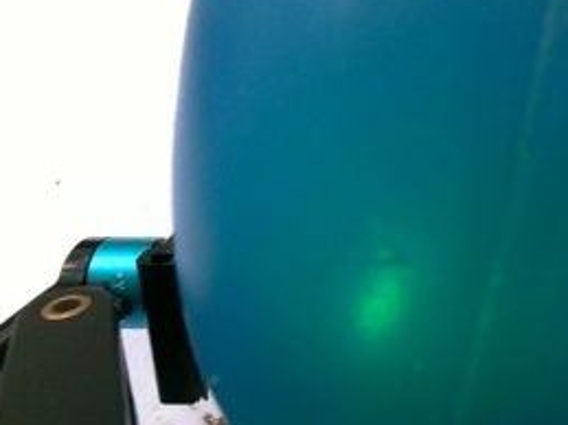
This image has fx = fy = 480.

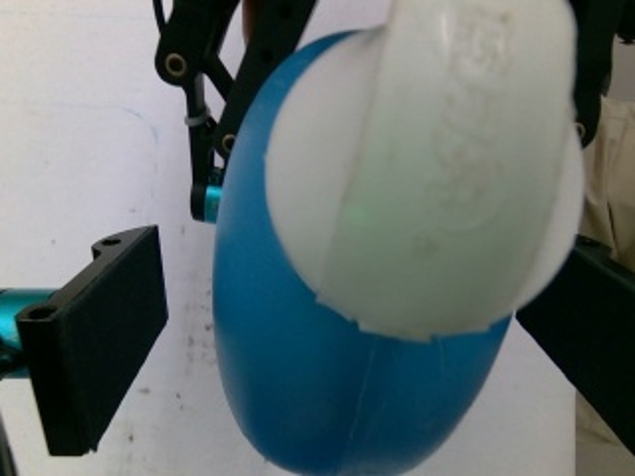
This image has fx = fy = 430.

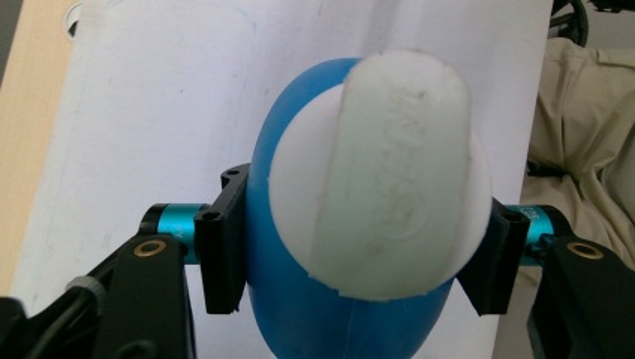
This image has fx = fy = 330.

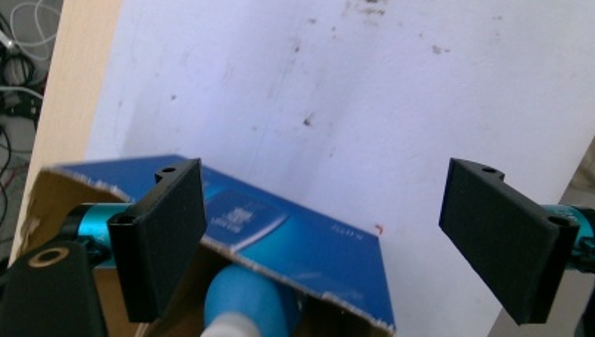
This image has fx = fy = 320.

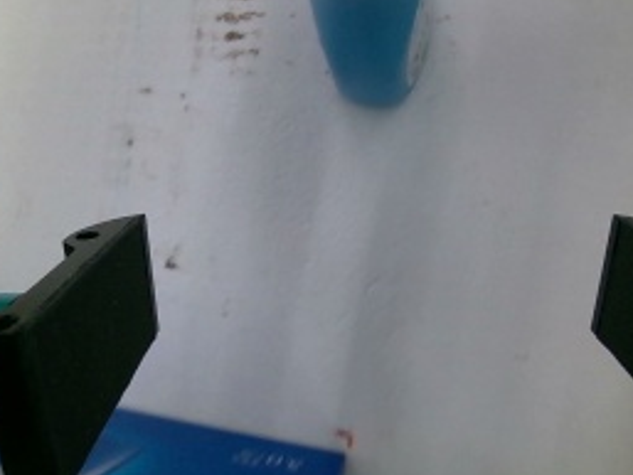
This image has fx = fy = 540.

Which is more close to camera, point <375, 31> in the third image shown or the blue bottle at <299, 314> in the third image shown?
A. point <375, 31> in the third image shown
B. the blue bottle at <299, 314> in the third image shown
B.
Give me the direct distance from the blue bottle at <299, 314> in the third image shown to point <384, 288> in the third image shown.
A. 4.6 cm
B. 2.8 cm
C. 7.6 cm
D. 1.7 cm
B.
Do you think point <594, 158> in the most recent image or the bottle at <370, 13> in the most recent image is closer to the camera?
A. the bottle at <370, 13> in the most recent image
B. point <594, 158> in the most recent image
A.
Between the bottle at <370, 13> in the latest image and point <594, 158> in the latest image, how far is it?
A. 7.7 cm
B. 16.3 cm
B.
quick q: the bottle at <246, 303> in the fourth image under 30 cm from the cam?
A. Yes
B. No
A.
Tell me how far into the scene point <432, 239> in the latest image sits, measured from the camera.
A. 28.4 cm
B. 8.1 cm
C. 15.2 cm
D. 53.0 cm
A.
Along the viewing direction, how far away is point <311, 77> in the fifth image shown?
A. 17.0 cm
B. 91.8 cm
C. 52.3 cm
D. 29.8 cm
D.
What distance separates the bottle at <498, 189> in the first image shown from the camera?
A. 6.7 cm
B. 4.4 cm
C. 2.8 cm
B.
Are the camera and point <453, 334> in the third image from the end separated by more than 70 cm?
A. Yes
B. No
B.
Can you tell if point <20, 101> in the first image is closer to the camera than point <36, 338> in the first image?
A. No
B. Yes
A.
